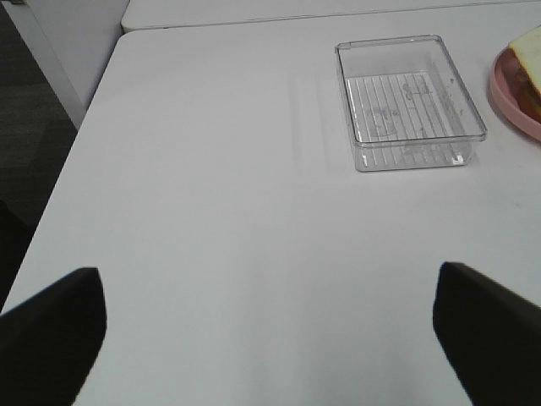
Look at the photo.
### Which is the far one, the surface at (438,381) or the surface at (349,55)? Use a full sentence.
Comparing the surface at (438,381) with the surface at (349,55), the object at greater depth is the surface at (349,55).

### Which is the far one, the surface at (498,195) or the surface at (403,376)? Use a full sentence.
Comparing the surface at (498,195) with the surface at (403,376), the object at greater depth is the surface at (498,195).

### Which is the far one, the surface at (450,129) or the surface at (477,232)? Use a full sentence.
Comparing the surface at (450,129) with the surface at (477,232), the object at greater depth is the surface at (450,129).

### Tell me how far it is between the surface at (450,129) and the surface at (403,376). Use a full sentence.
Going straight from the surface at (450,129) to the surface at (403,376) covers 29.6 cm.

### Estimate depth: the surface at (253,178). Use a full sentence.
The distance from the camera to the surface at (253,178) is 47.1 cm.

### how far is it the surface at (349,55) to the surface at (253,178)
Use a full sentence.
Measured point to point, the surface at (349,55) and the surface at (253,178) are 22.2 cm apart.

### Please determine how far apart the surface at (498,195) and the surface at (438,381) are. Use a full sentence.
The direct distance between the surface at (498,195) and the surface at (438,381) works out to 20.6 cm.

